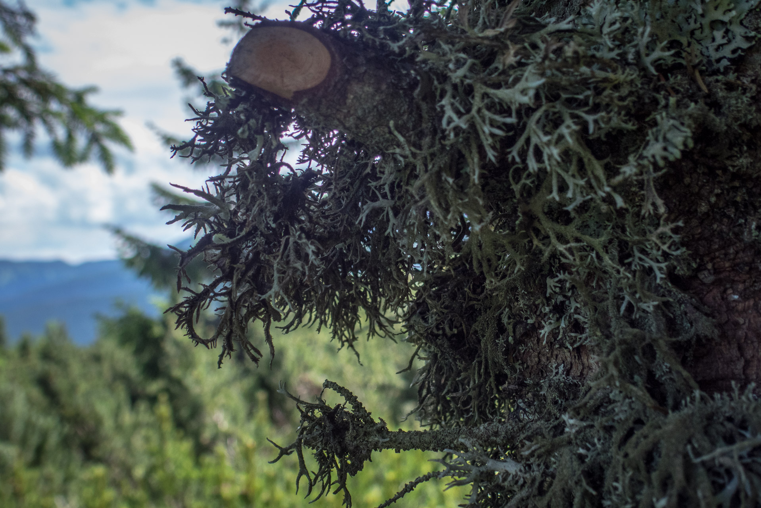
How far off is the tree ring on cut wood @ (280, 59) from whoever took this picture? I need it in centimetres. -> about 15.6 centimetres
